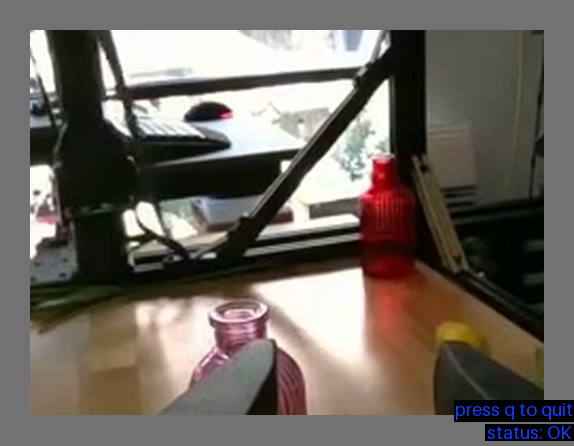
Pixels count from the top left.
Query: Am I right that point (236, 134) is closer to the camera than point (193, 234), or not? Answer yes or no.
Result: no
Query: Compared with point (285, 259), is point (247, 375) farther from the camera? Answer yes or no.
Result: no
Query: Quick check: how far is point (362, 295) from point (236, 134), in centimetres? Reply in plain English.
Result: The distance of point (362, 295) from point (236, 134) is about 72.3 centimeters.
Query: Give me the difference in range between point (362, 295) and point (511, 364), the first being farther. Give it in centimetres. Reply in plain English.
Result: The additional distance from the camera to point (362, 295), beyond point (511, 364), is 17.4 centimeters.
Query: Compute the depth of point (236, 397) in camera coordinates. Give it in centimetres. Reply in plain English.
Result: Relative to the camera, point (236, 397) sits at a depth of 8.0 centimeters.
